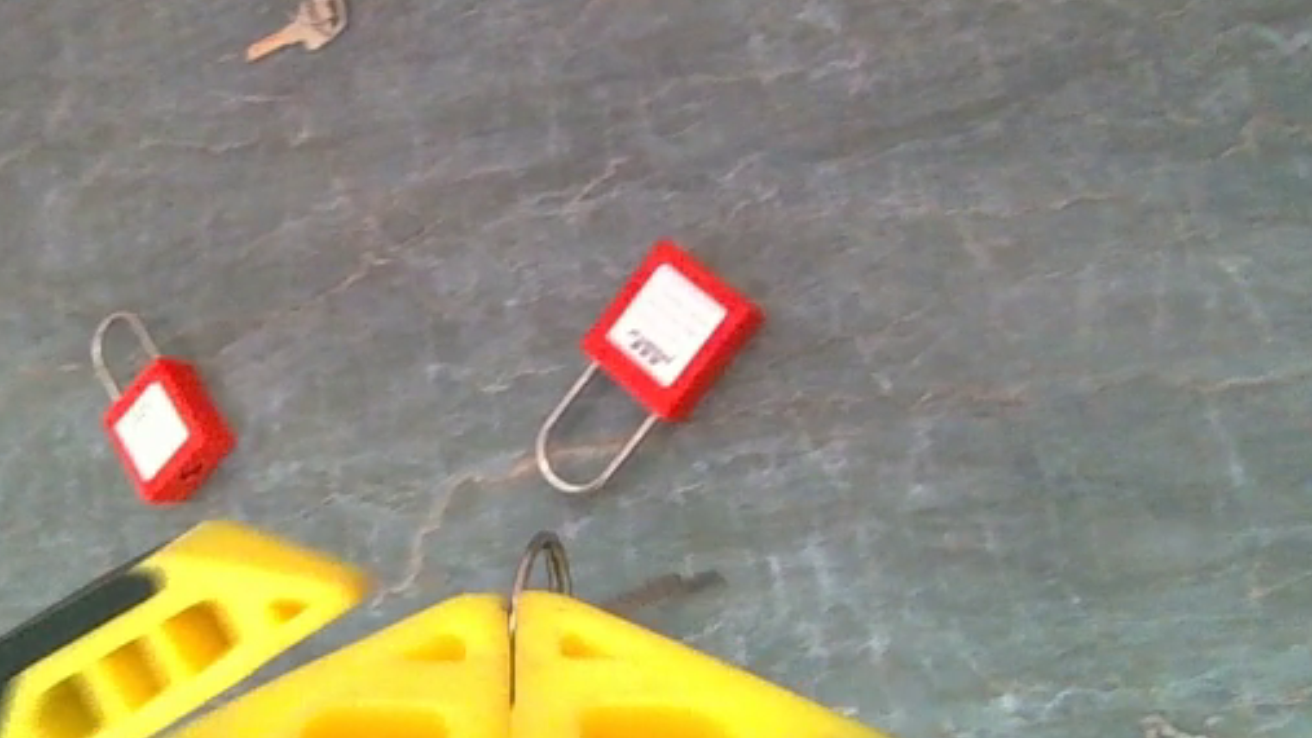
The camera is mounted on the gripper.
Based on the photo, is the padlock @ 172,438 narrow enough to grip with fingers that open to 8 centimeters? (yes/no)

Yes

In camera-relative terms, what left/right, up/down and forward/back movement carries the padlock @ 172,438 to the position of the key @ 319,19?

Right by 5.1 centimeters, up by 17.3 centimeters, forward by 3.5 centimeters

